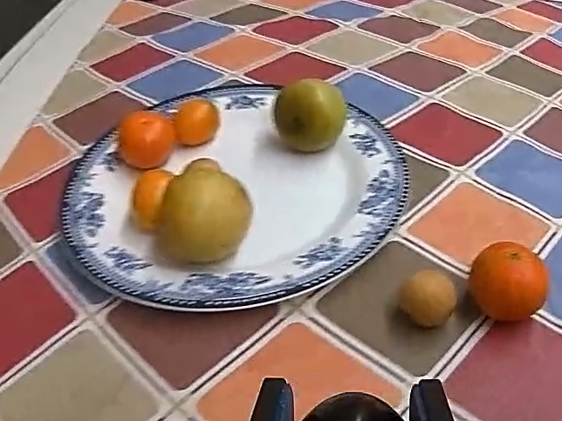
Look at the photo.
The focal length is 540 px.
Split the photo with one vertical cut so the green apple and the small tan fruit at (428, 297) land in different parts: is the green apple in the right or left part?

left

If x runs from the photo's left edge rightward, is the yellow pear's x minus the small tan fruit at (428, 297)'s x negative?

yes

With the camera turned upside down around its lens axis, which side of the green apple would the yellow pear be on, right or left?

right

